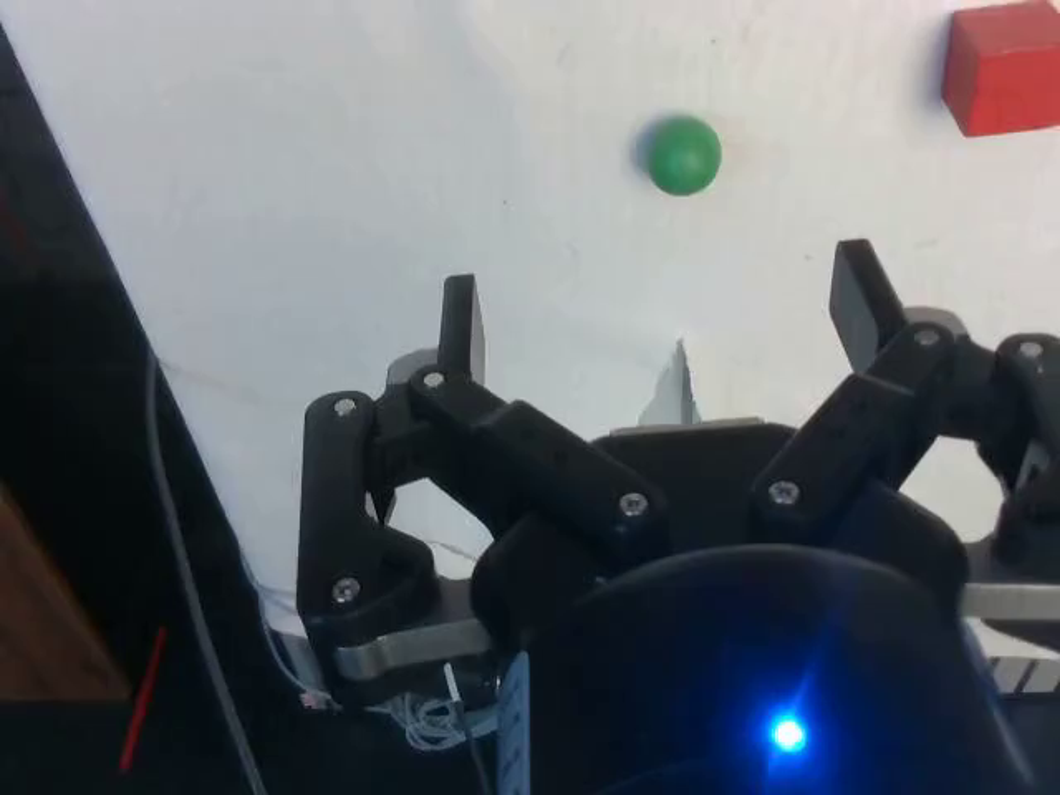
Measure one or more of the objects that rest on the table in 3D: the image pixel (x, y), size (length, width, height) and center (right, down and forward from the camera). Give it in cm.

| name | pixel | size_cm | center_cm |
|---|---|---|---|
| green ball | [684, 154] | [3.8, 3.6, 4.2] | [8.5, -14.2, 57.2] |

